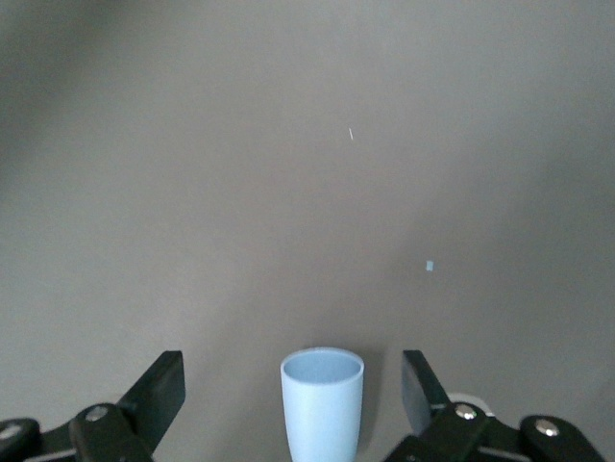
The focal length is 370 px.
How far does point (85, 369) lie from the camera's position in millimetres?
408

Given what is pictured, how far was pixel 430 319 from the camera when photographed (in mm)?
383

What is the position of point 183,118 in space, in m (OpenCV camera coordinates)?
(-0.140, -0.125, 0.407)

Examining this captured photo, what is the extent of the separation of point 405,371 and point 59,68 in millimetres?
487

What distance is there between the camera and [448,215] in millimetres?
384

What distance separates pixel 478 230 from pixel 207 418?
13.72 inches

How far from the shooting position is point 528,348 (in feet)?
1.230

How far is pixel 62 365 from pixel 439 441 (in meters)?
0.453

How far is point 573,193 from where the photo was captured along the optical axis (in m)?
0.375

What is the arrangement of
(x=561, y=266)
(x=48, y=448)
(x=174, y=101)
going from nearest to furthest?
1. (x=48, y=448)
2. (x=561, y=266)
3. (x=174, y=101)

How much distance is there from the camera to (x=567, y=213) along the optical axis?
1.231 ft

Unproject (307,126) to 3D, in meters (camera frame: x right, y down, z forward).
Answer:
(-0.003, -0.113, 0.396)

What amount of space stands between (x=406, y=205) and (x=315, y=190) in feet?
0.317

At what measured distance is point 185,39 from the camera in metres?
0.409

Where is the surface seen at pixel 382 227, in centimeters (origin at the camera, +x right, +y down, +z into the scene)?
(7.6, -0.5, 38.8)

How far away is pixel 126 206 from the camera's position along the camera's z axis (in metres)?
0.409

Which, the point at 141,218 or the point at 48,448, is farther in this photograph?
the point at 141,218

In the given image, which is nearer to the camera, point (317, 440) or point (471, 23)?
point (317, 440)

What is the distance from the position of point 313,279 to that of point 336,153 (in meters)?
0.135

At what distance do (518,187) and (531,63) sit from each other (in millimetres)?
130

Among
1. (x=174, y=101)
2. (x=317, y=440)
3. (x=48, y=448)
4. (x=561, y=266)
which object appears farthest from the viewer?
(x=174, y=101)

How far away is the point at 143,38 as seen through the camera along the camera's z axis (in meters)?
0.412

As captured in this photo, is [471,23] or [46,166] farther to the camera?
[46,166]
